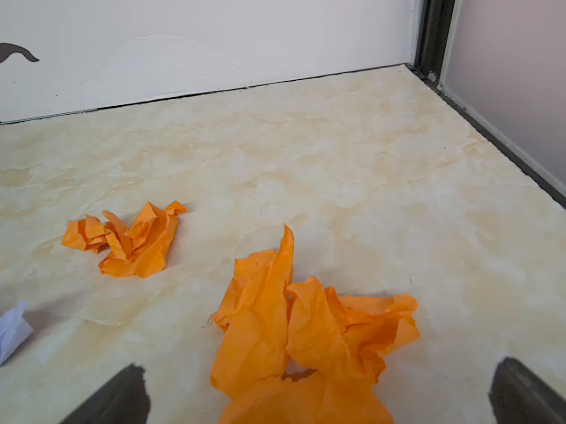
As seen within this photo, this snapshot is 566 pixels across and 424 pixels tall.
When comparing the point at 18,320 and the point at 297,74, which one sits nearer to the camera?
the point at 18,320

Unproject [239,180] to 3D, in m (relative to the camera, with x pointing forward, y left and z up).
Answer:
(0.309, 0.036, 0.027)

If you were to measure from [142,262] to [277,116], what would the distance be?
0.659ft

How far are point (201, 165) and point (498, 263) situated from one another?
249mm

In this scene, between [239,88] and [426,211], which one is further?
[239,88]

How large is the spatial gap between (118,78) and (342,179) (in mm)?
318

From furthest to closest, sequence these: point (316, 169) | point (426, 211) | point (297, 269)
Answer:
point (316, 169) > point (426, 211) > point (297, 269)

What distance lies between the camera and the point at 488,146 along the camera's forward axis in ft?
1.015

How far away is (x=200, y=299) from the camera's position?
23.4 centimetres

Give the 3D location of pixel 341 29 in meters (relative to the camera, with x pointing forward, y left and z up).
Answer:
(0.457, -0.079, 0.232)

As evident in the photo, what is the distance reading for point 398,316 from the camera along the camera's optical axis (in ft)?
0.627

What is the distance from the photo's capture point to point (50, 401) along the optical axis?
0.203 metres

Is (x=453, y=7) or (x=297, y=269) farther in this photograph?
(x=453, y=7)

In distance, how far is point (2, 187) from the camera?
332mm

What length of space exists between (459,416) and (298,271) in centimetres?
11.4

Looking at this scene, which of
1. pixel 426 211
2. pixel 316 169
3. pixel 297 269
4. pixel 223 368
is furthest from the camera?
pixel 316 169

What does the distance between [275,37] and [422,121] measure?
22.2cm

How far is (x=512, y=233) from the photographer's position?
0.791ft

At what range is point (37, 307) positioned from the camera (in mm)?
243

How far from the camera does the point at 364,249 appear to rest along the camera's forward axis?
246mm

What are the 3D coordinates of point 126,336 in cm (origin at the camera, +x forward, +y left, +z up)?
(22.3, 8.8, -6.5)

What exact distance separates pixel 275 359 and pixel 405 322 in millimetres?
68

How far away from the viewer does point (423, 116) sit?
0.355 meters
